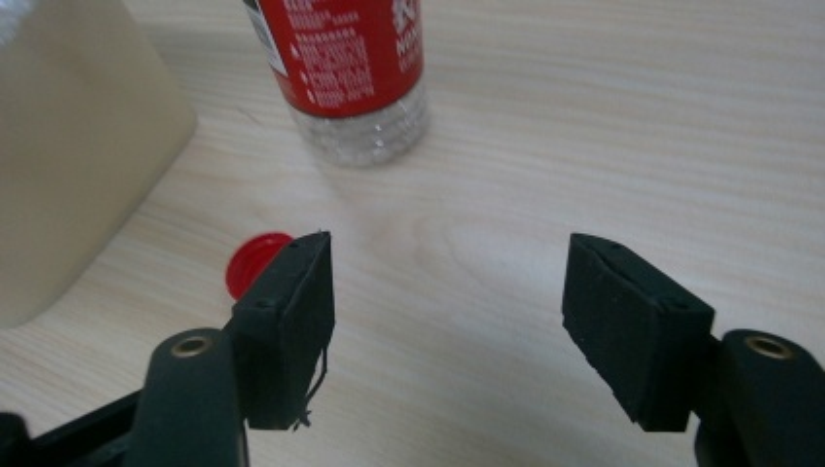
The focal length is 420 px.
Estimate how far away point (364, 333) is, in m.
0.159
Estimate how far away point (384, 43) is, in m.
0.146
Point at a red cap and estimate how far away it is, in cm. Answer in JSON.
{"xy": [250, 261], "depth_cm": 17.1}
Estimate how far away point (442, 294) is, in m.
0.163
